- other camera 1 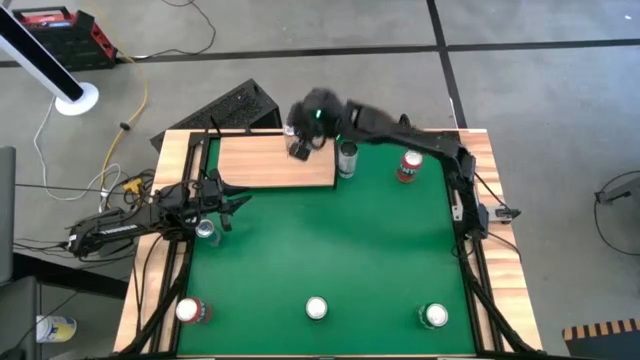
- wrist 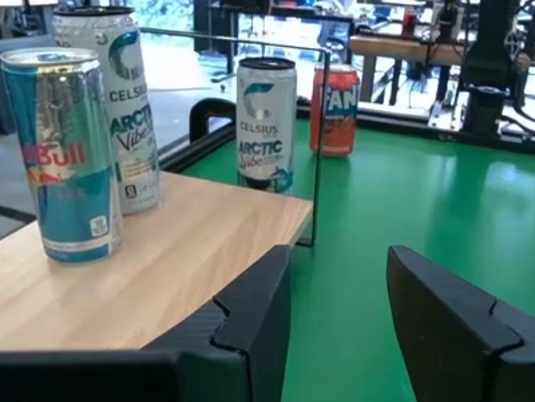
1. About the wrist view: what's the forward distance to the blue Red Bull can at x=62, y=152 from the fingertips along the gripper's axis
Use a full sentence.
Looking down the gripper's axis, the fingertips are behind the blue Red Bull can at x=62, y=152 by 16.3 cm.
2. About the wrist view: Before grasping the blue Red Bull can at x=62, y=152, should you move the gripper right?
No.
